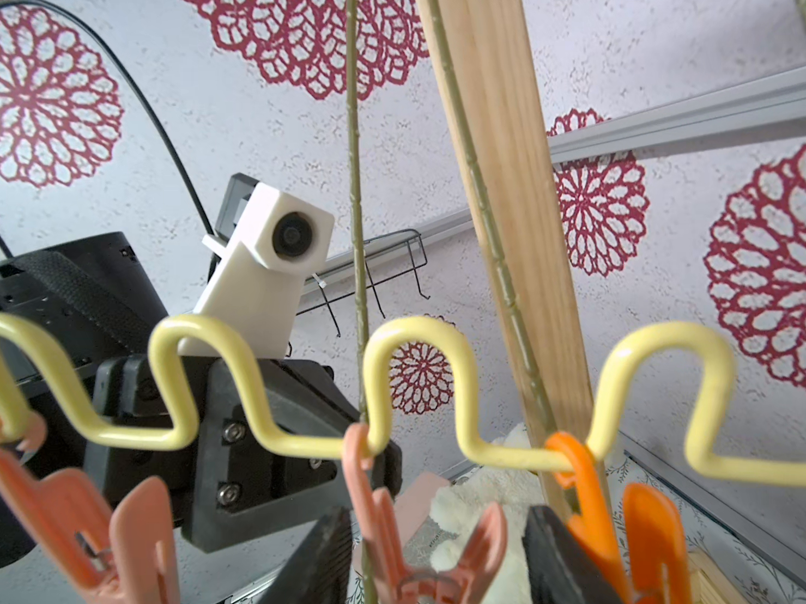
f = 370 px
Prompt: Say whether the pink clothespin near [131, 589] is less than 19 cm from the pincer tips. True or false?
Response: true

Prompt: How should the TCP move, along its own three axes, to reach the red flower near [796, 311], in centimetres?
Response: right 31.0 cm, down 4.8 cm, forward 22.7 cm

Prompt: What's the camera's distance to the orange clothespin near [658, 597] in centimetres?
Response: 8.8 cm

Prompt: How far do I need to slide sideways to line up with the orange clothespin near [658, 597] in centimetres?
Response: right 5.3 cm

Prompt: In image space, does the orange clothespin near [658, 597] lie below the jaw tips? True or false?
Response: true

